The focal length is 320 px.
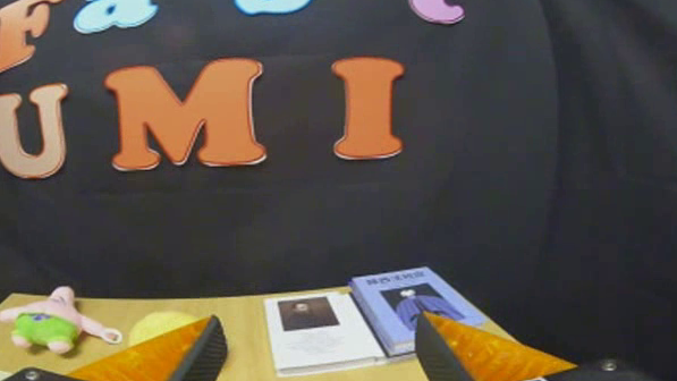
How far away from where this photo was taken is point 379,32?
69.5 centimetres

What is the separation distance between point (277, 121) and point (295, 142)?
0.198 ft

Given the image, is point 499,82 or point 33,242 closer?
point 33,242

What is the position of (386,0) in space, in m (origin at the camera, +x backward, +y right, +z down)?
(-0.686, 0.133, -0.474)

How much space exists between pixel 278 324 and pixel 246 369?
0.115 metres

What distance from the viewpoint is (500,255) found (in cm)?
89.3

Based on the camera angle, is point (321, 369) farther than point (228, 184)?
No

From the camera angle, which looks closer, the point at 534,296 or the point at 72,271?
the point at 72,271

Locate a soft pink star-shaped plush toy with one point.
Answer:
(53,320)

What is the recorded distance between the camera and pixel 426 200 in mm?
802

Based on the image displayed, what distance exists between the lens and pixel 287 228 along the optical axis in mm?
713

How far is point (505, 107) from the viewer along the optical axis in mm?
812

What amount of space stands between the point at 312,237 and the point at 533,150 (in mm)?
723

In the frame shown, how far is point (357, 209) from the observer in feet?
2.474

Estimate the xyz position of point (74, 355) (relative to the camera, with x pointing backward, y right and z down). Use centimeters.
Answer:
(-37.6, -46.8, 31.6)

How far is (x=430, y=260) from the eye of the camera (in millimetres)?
840

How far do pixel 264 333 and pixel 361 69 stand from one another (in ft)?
2.012

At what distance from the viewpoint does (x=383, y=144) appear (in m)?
0.746
